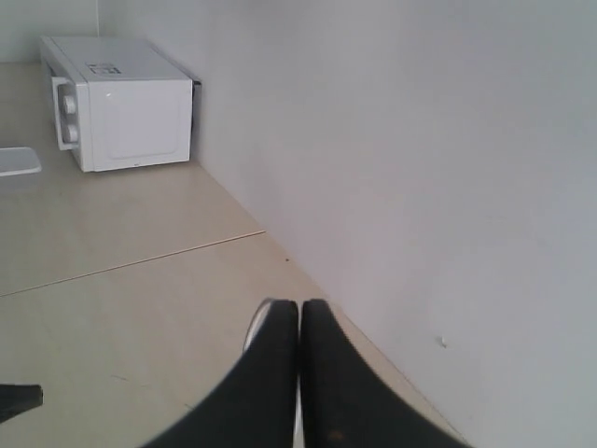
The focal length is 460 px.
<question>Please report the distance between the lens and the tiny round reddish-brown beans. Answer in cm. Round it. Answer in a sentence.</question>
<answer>The camera can't see the tiny round reddish-brown beans from here.</answer>
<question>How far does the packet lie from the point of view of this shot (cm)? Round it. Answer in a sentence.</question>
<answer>The camera can't see the packet from here.</answer>
<question>Find the white box-shaped appliance. Give the pixel, then the depth in cm.</question>
<answer><121, 97>, 116 cm</answer>
<question>Need the closer of the surface at <570, 278> and the surface at <231, 47> to the camera. Answer in a sentence.</question>
<answer>Between the surface at <570, 278> and the surface at <231, 47>, the one more in the foreground is the surface at <570, 278>.</answer>
<question>If I drew a straight line from the surface at <591, 93> to the surface at <407, 382>, how long would it be (cm)? Round it. Answer in a sentence.</question>
<answer>distance from the surface at <591, 93> to the surface at <407, 382> is roughly 55 cm</answer>
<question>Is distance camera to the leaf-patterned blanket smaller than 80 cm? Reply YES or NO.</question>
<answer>I can't tell, because I don't see any leaf-patterned blanket.</answer>
